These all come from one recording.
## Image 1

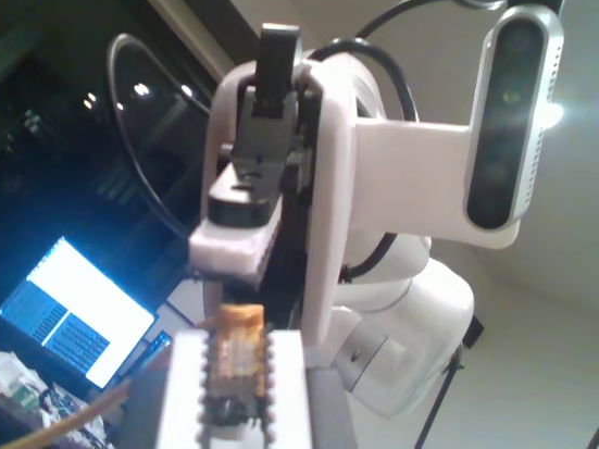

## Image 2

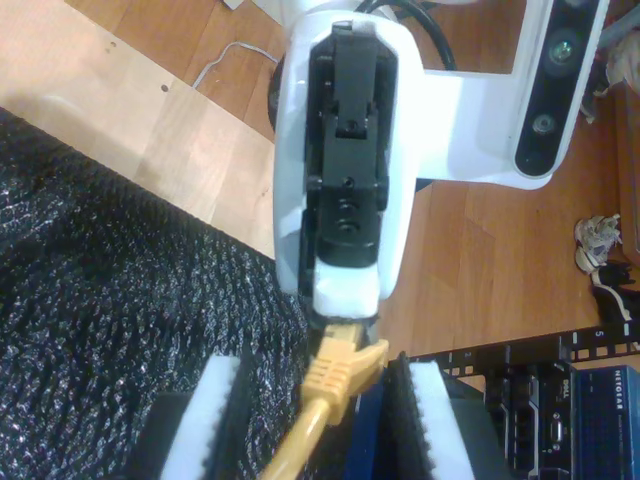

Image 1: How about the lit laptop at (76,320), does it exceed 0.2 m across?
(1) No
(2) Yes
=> 2
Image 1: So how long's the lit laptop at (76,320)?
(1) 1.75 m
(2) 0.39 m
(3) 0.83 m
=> 2
